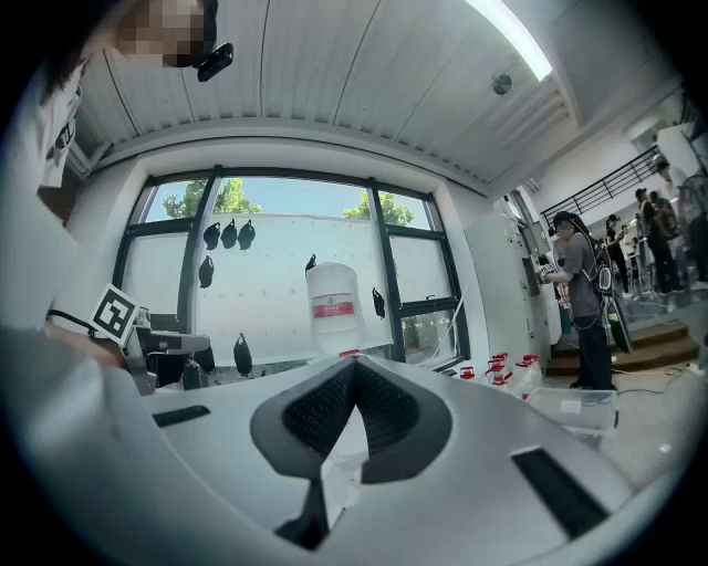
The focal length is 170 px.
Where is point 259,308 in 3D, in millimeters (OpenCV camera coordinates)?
(-761, 254, 1233)

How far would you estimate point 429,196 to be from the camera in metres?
2.126

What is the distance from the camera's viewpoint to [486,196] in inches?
89.85

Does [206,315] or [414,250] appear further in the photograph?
[414,250]

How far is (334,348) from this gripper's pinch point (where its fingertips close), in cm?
68.3

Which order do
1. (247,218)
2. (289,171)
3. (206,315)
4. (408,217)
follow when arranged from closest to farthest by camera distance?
(206,315)
(247,218)
(289,171)
(408,217)

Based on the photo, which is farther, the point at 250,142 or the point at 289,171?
the point at 289,171

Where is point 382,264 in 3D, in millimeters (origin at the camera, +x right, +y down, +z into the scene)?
(283, -127, 1619)

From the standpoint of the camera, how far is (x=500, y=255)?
128.5cm

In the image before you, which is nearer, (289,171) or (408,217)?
(289,171)

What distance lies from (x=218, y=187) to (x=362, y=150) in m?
1.622

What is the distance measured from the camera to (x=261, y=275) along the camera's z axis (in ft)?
4.274

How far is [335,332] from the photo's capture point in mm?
738

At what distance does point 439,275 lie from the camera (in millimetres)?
1832

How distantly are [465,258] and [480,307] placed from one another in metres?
0.582

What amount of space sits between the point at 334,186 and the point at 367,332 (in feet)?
5.372

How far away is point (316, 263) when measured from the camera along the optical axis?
57.99 inches

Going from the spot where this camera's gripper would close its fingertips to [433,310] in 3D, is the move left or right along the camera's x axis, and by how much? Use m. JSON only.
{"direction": "right", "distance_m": 0.849}

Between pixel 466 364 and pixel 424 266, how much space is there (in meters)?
1.192

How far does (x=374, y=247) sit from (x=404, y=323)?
2.727 ft

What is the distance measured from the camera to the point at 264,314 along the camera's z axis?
1236 mm

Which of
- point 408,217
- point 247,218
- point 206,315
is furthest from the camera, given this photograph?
point 408,217

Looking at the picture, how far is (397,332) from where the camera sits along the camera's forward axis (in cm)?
145.2

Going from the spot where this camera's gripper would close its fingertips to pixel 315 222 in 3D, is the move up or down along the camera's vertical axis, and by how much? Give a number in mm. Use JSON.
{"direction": "up", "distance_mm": 597}

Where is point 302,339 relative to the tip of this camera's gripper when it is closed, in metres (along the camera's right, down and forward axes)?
(-0.404, 0.452, 1.163)

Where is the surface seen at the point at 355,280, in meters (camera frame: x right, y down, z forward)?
(0.012, 0.014, 0.877)

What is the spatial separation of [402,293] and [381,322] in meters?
0.362
